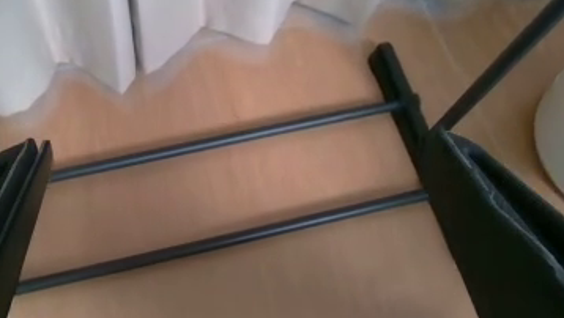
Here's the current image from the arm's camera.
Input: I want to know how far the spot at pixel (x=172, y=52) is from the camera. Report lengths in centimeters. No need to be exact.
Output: 87 centimeters
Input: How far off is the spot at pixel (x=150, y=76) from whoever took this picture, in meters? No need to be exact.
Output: 0.90 meters
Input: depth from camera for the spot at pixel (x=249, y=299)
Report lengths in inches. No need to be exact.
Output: 30 inches
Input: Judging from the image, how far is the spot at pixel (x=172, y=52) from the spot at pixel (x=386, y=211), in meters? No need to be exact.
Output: 0.44 meters
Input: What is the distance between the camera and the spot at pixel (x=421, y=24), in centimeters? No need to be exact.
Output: 105 centimeters
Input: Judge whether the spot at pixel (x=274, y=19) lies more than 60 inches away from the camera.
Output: nope
